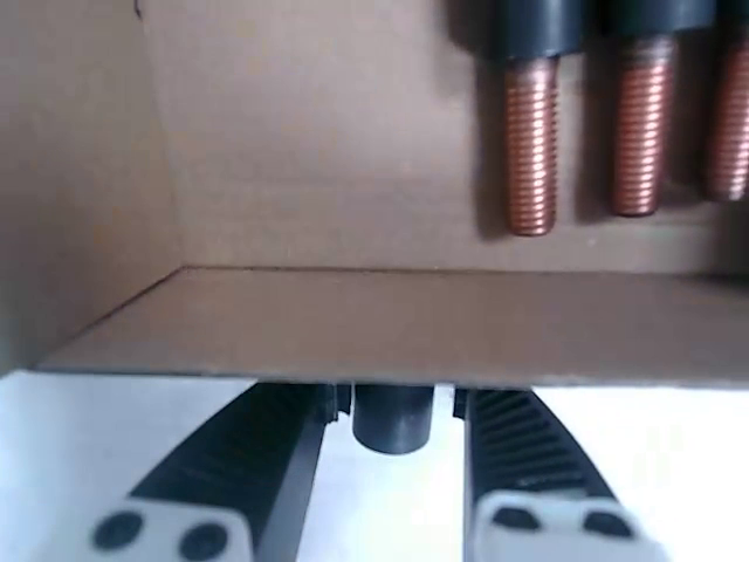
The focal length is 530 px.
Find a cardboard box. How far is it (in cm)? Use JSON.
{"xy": [251, 186], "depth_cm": 11.6}
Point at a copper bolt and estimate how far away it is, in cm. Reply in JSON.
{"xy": [529, 79], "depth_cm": 9.5}
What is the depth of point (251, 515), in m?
0.081
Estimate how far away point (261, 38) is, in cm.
10.3
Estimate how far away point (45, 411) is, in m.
0.145
